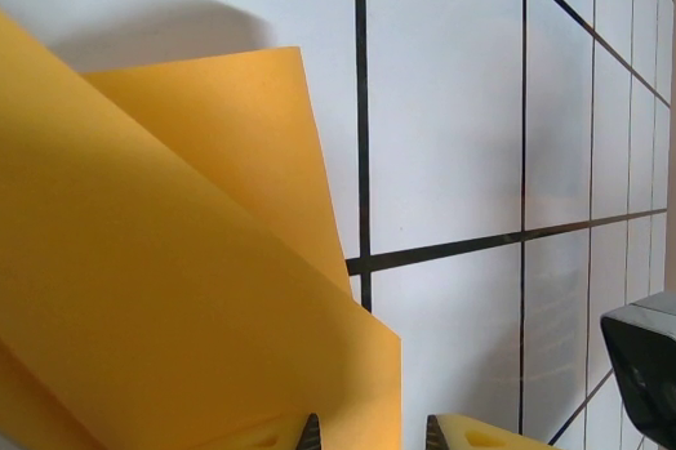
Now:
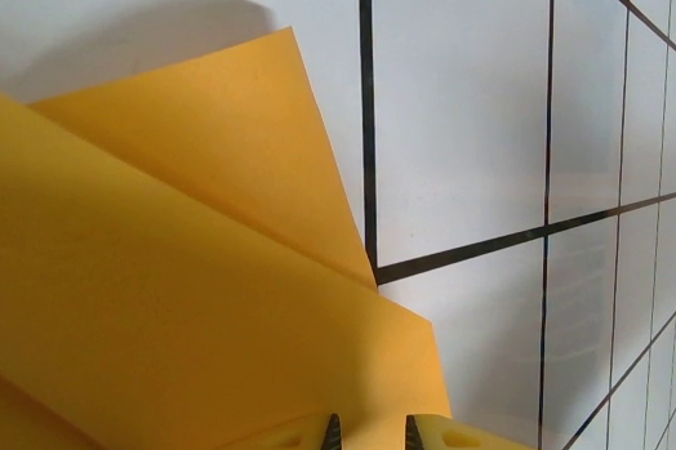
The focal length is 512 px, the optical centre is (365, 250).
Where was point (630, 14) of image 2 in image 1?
[596, 45]
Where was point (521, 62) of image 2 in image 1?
[498, 80]
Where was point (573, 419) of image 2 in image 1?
[551, 423]
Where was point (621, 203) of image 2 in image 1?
[592, 217]
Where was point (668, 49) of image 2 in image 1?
[632, 79]
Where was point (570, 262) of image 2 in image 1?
[546, 269]
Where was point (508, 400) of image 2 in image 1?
[490, 396]
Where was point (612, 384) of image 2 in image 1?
[587, 393]
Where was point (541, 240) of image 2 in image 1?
[518, 246]
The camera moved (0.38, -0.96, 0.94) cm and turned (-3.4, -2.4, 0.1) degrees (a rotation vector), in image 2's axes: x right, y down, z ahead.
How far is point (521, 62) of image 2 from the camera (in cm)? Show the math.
In image 1: (498, 80)
Lens distortion: small
Without the rotation = (498, 80) rotated by (3.4, 2.4, -0.1) degrees = (524, 43)
Disparity in y = 43 - 62 = -19 px
Pixels from centre = 43 - 250 = -207 px
Depth = (focal length · move down - pixels from centre · move ahead) / disparity = (512 · (-0.96) - (-207) · 0.94) / (-19) = (-491.52 - (-194.58)) / (-19) = -296.94 / (-19) = 15.6 cm
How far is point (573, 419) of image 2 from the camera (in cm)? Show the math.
In image 1: (551, 423)
Lens distortion: small
Without the rotation = (551, 423) rotated by (3.4, 2.4, -0.1) degrees = (572, 392)
Disparity in y = 392 - 419 = -27 px
Pixels from centre = 392 - 250 = 142 px
Depth = (focal length · move down - pixels from centre · move ahead) / disparity = (512 · (-0.96) - 142 · 0.94) / (-27) = (-491.52 - 133.48) / (-27) = -625 / (-27) = 23.1 cm
